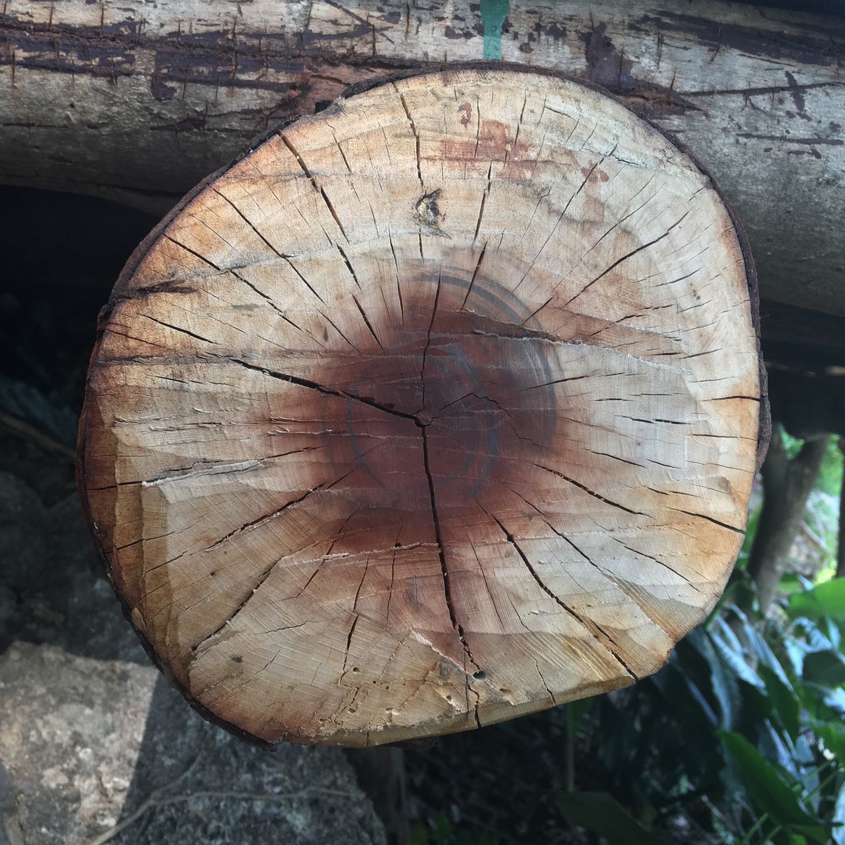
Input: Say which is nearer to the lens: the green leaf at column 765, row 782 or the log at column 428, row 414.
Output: log
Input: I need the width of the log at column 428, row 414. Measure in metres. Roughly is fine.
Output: 0.39
